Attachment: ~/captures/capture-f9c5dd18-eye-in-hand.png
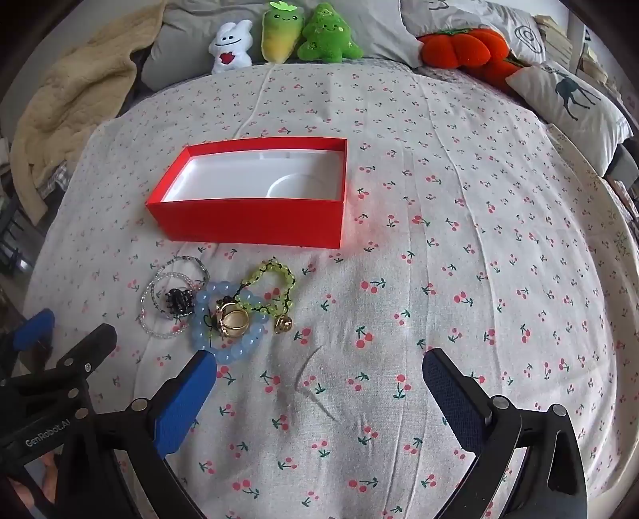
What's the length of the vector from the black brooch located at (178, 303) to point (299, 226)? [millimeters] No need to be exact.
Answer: 121 millimeters.
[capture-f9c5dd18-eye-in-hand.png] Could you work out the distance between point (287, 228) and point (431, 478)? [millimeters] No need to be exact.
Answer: 219 millimeters.
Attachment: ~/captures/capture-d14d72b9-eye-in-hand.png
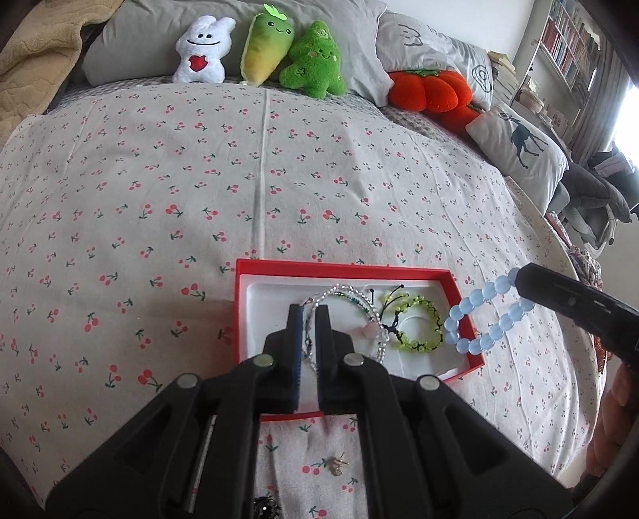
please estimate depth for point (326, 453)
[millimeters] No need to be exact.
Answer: 127 millimeters.
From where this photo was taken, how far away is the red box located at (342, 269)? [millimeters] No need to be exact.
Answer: 164 millimeters.
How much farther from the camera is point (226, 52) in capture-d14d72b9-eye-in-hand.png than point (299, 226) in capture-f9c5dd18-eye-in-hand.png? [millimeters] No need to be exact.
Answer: 192 millimeters.
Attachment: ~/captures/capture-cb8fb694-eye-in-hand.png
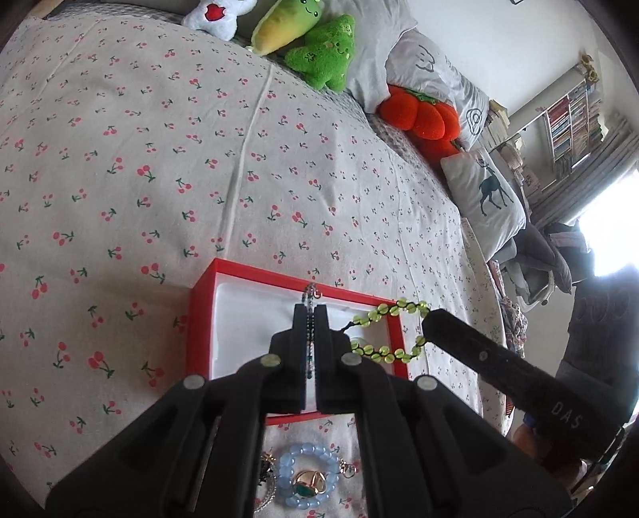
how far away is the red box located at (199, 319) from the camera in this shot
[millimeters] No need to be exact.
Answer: 128 millimeters.
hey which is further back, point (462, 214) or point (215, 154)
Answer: Point (462, 214).
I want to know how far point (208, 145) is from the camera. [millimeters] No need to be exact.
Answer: 222 millimeters.
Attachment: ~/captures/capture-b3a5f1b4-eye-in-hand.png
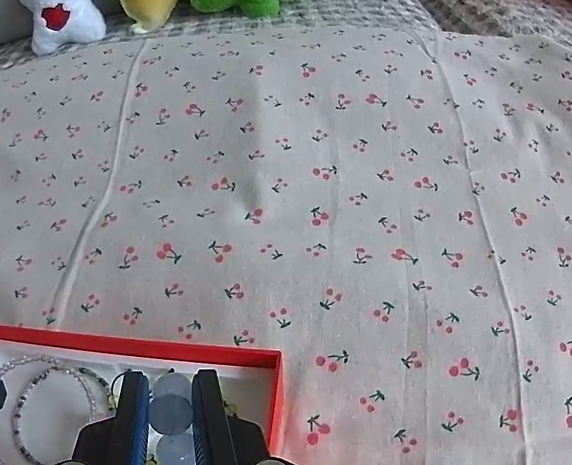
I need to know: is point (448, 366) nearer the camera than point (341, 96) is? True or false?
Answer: True.
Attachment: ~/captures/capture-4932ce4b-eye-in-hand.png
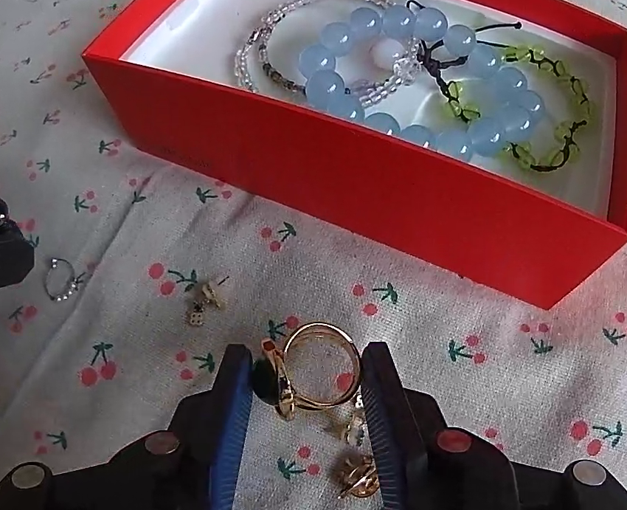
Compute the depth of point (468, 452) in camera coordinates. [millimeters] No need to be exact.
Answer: 73 millimeters.
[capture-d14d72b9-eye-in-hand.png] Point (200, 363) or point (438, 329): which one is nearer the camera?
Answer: Point (200, 363).
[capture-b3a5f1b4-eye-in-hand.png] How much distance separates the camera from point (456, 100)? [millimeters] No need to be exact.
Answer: 375 millimeters.
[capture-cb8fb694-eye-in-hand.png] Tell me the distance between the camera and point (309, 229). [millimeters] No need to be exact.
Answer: 256 millimeters.
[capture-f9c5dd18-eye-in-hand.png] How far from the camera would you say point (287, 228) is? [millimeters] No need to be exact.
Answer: 195 millimeters.
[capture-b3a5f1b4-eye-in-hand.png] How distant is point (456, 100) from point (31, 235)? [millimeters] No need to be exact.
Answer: 379 millimeters.
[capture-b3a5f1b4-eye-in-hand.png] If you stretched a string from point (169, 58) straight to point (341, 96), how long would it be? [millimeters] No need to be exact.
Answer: 174 millimeters.
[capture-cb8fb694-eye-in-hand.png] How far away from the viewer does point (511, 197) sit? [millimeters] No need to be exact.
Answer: 685 millimeters.
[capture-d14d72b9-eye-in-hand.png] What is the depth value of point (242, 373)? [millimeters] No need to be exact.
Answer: 72 millimeters.
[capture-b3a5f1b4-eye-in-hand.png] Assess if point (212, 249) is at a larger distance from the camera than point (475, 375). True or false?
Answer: True.
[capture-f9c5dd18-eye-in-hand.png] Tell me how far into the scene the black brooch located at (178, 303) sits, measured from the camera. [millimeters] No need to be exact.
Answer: 183 millimeters.
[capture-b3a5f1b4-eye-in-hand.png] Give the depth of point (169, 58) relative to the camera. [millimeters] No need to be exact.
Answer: 419 millimeters.
